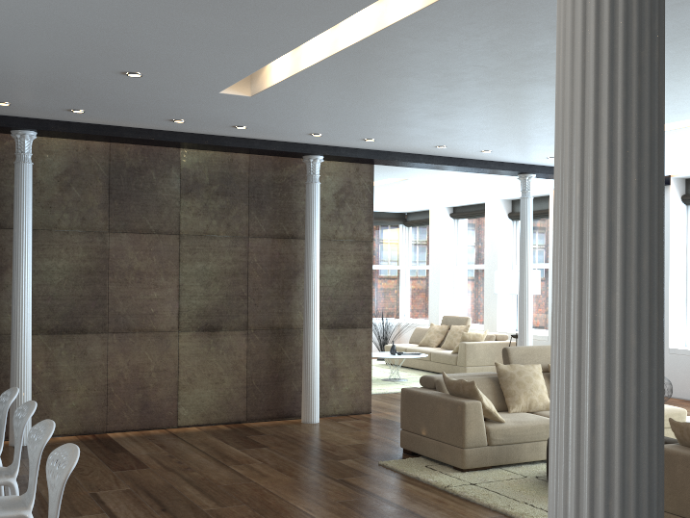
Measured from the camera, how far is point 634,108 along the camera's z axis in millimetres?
1236

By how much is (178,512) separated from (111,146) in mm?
4237

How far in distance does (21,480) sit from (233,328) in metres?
3.06

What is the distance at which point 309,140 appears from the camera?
8869 millimetres

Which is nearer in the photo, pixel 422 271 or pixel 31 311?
pixel 31 311

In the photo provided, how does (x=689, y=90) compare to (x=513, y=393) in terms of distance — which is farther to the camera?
(x=513, y=393)

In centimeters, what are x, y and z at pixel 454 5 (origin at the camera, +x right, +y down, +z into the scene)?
(57, -132, 447)

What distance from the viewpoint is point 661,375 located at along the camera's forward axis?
4.13ft

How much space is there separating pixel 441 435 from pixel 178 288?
3324 millimetres

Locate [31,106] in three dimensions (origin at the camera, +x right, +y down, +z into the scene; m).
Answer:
(-2.65, -1.29, 7.32)

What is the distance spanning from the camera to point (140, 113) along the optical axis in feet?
24.8

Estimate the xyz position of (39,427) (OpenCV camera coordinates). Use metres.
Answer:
(-1.53, 0.85, 4.31)

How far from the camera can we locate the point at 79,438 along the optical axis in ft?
27.1

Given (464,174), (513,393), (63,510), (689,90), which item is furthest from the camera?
(464,174)

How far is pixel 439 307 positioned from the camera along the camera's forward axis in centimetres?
1659

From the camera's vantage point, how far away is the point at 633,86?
1238 mm

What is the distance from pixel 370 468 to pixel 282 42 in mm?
3580

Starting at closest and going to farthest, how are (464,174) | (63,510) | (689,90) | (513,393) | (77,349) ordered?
(63,510), (689,90), (513,393), (77,349), (464,174)

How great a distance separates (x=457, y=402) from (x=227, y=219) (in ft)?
11.5

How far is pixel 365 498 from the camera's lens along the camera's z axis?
19.9 feet

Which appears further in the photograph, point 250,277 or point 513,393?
point 250,277

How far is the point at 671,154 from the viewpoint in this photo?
950 cm

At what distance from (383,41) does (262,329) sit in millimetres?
4756
